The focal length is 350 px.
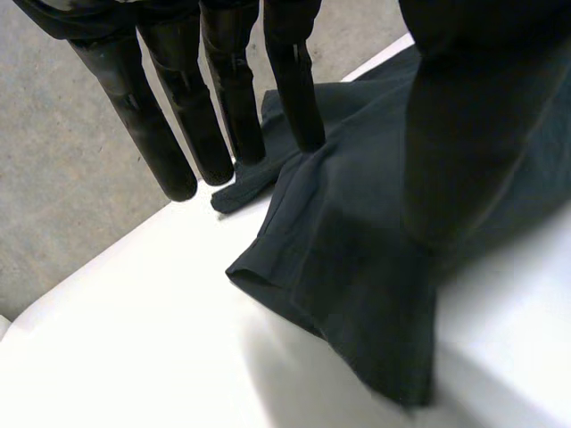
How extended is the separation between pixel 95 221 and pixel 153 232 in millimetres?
151

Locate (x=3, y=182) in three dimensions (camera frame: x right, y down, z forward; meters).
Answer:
(-0.474, -0.058, 0.580)

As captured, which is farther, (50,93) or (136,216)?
(136,216)

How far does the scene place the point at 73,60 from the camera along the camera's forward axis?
57.7 centimetres

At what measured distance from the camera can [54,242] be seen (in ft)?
2.076

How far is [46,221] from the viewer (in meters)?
0.619

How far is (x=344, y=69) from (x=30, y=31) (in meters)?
0.577

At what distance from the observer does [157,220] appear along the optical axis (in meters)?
0.636

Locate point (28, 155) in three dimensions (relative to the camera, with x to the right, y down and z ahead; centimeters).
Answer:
(-43.5, -10.4, 58.4)

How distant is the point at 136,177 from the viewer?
0.660 m

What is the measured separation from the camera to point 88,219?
645mm

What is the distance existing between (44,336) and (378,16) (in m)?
0.860

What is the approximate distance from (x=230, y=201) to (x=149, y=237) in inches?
7.88

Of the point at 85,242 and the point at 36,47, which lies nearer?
the point at 36,47

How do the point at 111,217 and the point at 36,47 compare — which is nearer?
the point at 36,47

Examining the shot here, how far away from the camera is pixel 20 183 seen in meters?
0.590

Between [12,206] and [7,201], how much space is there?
1.1 cm

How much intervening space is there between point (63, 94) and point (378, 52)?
0.642 metres

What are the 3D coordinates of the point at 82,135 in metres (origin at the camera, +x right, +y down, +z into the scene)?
(-0.357, -0.142, 0.608)

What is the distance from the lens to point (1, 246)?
60.2cm

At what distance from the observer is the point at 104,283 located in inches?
19.96
